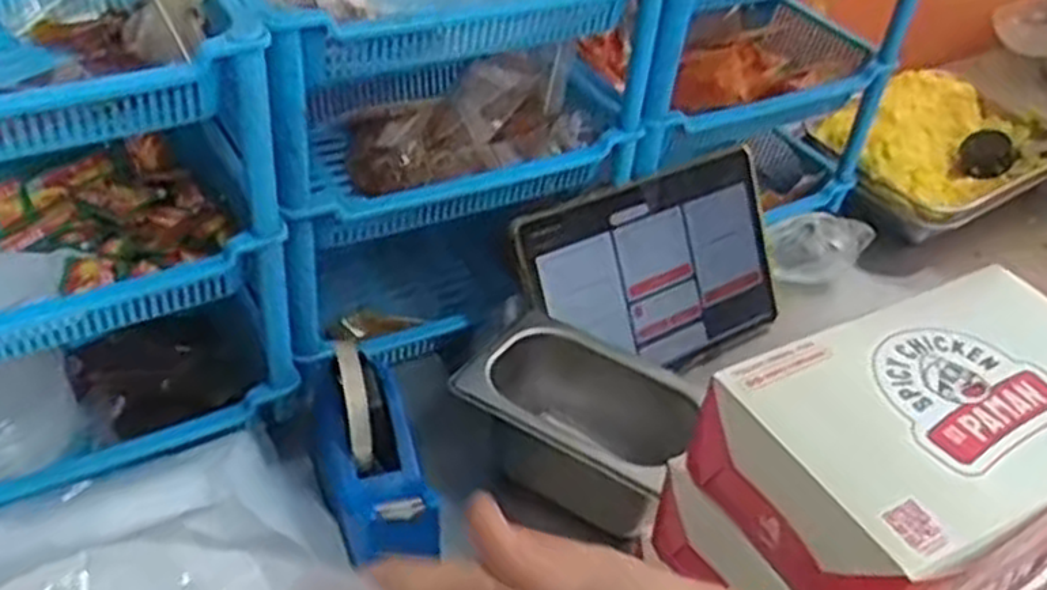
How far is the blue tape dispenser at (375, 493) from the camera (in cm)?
66.3
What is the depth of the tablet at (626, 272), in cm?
82.0
